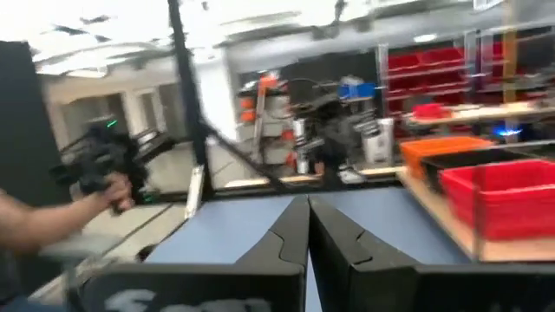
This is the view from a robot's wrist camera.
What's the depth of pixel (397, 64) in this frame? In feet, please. 11.5 ft
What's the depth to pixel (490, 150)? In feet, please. 1.7 ft
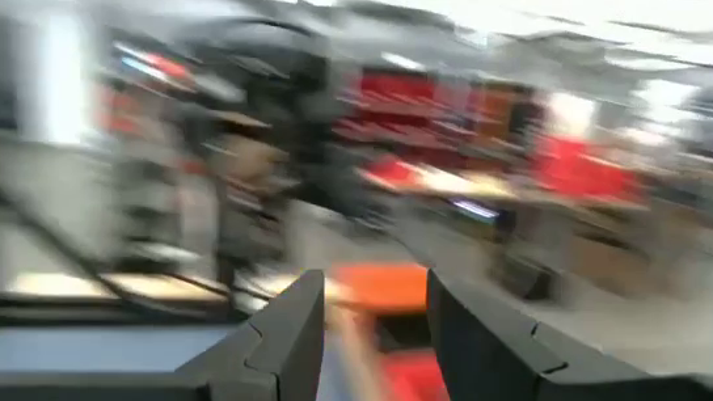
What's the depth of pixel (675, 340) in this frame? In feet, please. 8.1 ft
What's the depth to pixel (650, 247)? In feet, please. 10.1 ft
